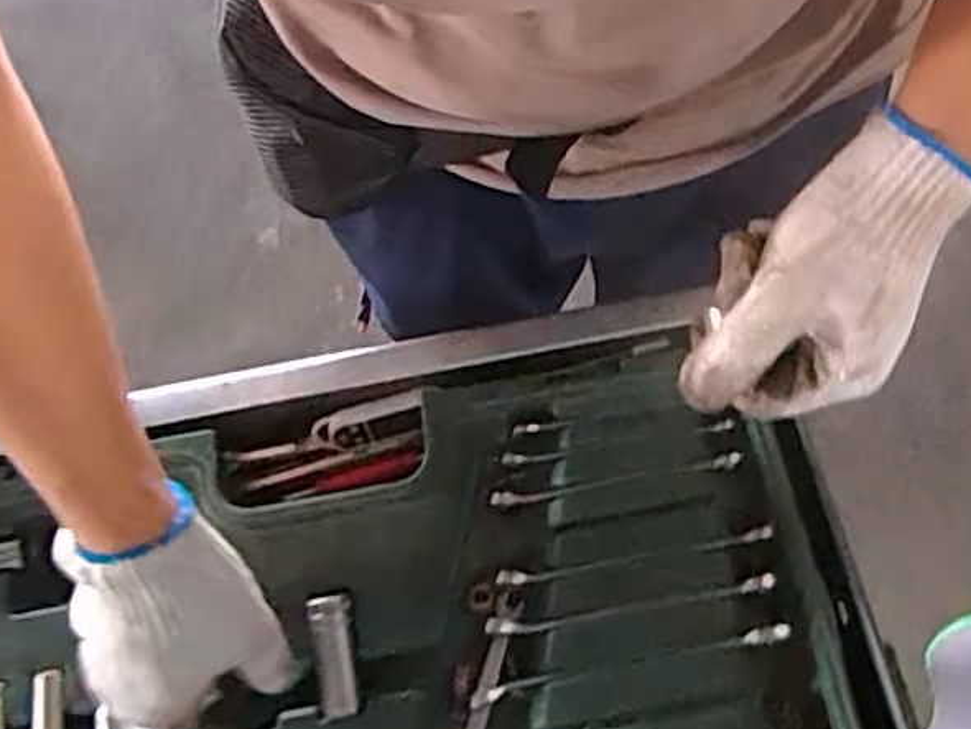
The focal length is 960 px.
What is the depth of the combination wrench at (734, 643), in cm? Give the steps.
Edge pixels: (472, 694), (792, 631)
True span parallel to the image plane ≈ 20.2 cm
Span in the image = √((792 − 472)² + (694 − 631)²) = 326 px
Distance = focal length × true span / span in the image = 960 × 20.2 / 326 = 59.5 cm
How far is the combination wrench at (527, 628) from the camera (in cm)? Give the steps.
Edge pixels: (486, 626), (776, 585)
True span parallel to the image plane ≈ 18.3 cm
Span in the image = √((776 − 486)² + (626 − 585)²) = 293 px
Distance = focal length × true span / span in the image = 960 × 18.3 / 293 = 60.0 cm
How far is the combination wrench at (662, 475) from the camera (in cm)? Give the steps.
Edge pixels: (489, 502), (743, 460)
True span parallel to the image plane ≈ 16.2 cm
Span in the image = √((743 − 489)² + (502 − 460)²) = 257 px
Distance = focal length × true span / span in the image = 960 × 16.2 / 257 = 60.5 cm
